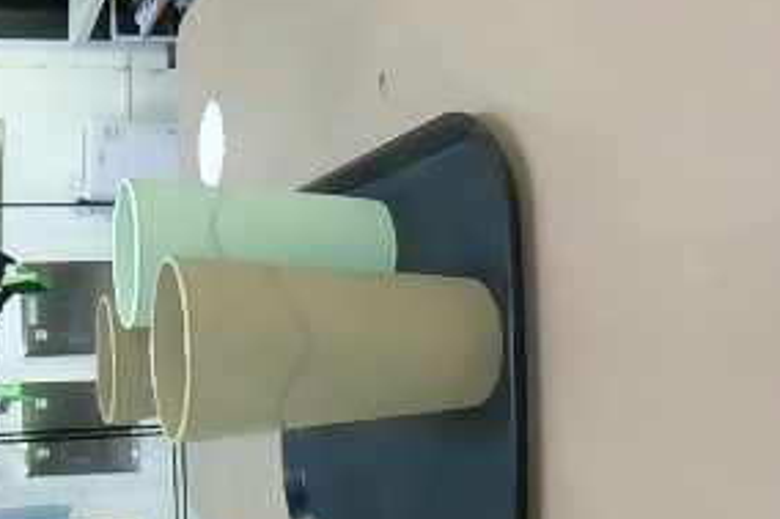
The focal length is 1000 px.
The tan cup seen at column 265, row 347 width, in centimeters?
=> 6.7cm
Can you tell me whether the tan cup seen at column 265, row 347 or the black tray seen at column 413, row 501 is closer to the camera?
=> the tan cup
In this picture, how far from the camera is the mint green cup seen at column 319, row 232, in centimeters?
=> 56.1cm
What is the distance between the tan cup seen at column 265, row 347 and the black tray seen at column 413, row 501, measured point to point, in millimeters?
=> 182mm
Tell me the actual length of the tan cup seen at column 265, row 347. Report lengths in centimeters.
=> 17.1cm
